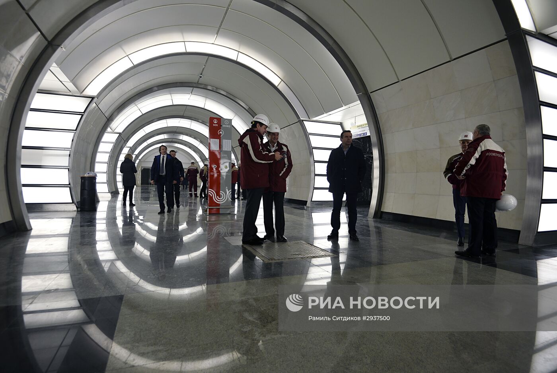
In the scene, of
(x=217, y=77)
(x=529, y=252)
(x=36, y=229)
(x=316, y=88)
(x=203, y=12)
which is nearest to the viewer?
(x=529, y=252)

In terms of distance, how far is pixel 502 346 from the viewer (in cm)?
224

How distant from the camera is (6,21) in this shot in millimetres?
5121

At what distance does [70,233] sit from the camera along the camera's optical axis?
647 centimetres

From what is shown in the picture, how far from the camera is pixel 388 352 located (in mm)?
2135

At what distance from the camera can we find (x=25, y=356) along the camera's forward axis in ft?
6.53

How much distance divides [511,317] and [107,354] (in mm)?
3264

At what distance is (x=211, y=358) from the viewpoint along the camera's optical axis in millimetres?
2004

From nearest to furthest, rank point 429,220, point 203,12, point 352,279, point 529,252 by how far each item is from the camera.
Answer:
point 352,279 < point 529,252 < point 429,220 < point 203,12

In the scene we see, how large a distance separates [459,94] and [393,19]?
2450 millimetres

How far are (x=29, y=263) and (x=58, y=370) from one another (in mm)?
3108

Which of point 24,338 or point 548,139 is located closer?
point 24,338

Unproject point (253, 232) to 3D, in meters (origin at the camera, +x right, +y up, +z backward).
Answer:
(-0.44, -0.81, -5.43)

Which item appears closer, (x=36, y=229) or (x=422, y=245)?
(x=422, y=245)

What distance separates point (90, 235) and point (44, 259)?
6.30ft

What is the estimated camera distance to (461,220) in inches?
234

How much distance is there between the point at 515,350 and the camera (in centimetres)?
220

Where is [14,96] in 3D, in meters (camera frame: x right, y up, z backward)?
(-5.64, 1.94, -6.60)

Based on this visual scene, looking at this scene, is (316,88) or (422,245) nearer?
(422,245)

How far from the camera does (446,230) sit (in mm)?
7848

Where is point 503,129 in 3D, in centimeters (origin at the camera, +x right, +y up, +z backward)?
(485, 122, -665)

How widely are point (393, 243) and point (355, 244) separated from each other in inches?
32.4

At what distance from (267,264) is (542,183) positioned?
219 inches
